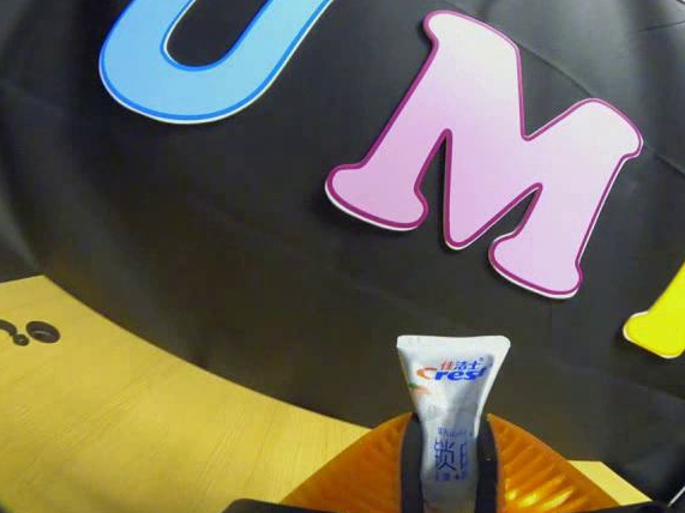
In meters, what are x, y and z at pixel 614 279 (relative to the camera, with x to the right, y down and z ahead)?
(0.382, 0.041, 0.444)

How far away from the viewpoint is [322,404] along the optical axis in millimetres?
526

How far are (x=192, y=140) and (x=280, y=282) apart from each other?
0.218m

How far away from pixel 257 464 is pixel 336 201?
353 millimetres

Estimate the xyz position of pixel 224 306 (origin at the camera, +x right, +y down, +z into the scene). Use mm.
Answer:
(-157, 71, 483)

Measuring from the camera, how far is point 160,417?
0.384 metres

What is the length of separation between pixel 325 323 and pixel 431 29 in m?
0.424

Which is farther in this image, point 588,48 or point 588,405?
point 588,405

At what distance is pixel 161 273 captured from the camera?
1.565 ft

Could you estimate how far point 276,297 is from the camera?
0.472 meters

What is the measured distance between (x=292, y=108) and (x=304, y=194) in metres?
0.112

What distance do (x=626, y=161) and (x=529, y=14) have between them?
10.56 inches

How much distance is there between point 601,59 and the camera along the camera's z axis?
36.7 centimetres

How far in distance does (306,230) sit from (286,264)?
0.053m

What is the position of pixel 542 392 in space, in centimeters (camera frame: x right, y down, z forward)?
(29.3, 24.4, 49.6)

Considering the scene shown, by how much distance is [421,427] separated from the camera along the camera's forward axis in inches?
5.00

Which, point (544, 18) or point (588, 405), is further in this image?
point (588, 405)

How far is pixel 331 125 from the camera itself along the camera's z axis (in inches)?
15.98

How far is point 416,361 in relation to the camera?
150 millimetres

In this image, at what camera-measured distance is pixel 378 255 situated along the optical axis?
1.461 ft
